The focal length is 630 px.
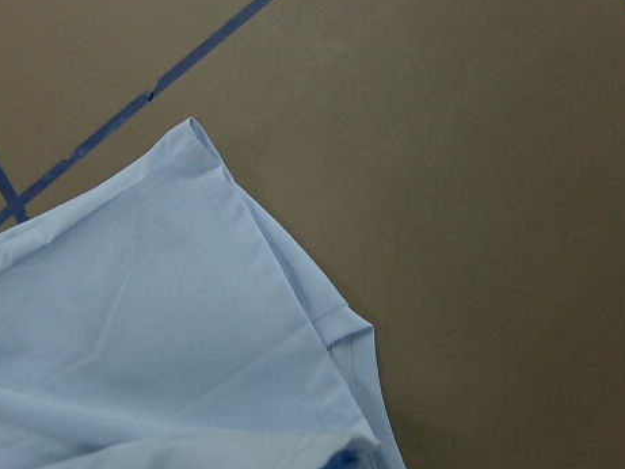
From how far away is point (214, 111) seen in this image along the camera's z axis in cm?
42.4

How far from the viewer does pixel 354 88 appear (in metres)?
0.405

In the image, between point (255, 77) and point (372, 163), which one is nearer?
point (372, 163)

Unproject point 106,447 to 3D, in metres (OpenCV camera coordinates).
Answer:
(-0.123, 0.128, 0.371)

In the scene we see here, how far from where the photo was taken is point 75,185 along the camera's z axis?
43.5 centimetres

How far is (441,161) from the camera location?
1.241 ft

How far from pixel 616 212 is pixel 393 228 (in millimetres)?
119

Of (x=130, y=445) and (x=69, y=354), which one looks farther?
(x=69, y=354)

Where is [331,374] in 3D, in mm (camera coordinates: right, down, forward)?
(11, 79, 358)

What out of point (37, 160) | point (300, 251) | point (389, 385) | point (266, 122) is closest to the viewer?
point (389, 385)

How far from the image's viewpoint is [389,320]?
14.17 inches

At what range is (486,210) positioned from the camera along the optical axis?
0.365 metres

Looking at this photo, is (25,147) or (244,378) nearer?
(244,378)

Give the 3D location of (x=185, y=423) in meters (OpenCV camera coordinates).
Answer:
(-0.075, 0.112, 0.370)

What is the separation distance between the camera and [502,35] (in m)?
0.391

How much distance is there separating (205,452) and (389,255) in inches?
5.87

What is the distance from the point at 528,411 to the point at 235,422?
0.160 metres

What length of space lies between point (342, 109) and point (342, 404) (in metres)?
0.182

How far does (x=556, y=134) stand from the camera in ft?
1.203

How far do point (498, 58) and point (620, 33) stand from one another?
6.8cm

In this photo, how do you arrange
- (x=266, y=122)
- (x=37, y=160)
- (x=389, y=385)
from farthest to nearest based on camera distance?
(x=37, y=160) > (x=266, y=122) > (x=389, y=385)

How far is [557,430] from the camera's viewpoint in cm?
32.6

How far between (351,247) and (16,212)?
24.7 cm
